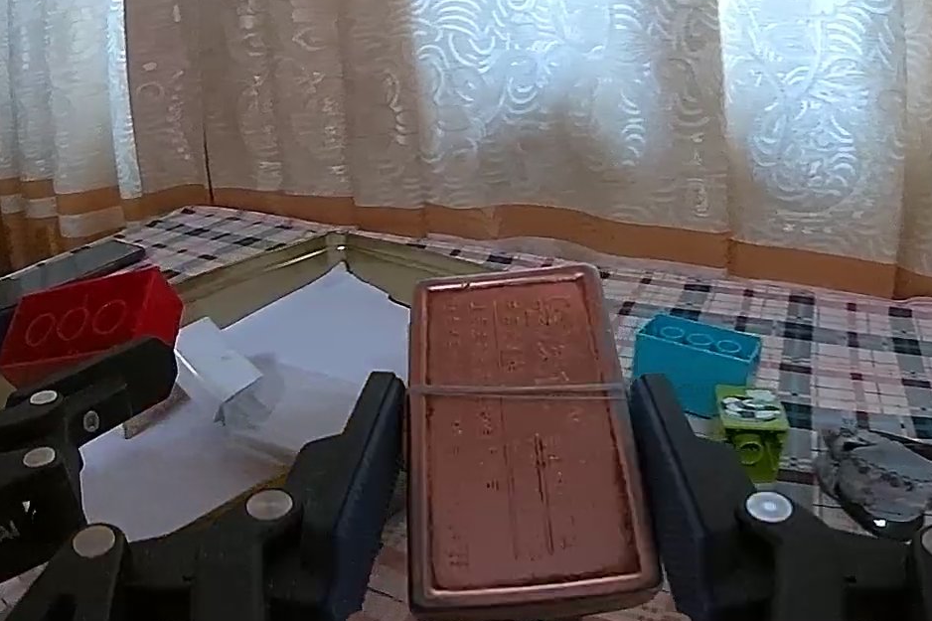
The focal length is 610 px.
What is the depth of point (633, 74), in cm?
46.5
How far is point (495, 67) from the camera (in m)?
0.523
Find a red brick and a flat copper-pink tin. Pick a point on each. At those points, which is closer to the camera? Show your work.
Red brick: pixel (95, 332), depth ≈ 14.8 cm
Flat copper-pink tin: pixel (523, 431), depth ≈ 10.5 cm
Comparison: 10.5 < 14.8
Closer: flat copper-pink tin
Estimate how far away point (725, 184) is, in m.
0.471
